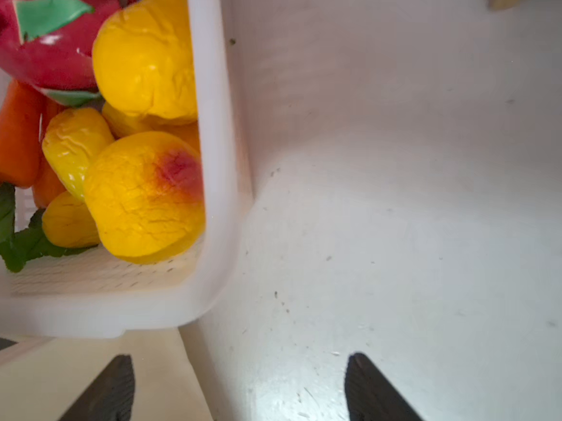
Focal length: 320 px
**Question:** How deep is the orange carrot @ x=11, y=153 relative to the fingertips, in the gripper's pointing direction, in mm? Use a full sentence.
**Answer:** The orange carrot @ x=11, y=153 lies ahead of the gripper tips, along the gripper axis, by 166 millimetres.

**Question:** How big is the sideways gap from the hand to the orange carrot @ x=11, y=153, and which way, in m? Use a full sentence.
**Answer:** I need to move sideways to line up with the orange carrot @ x=11, y=153, and the move is 0.166 metres to the left.

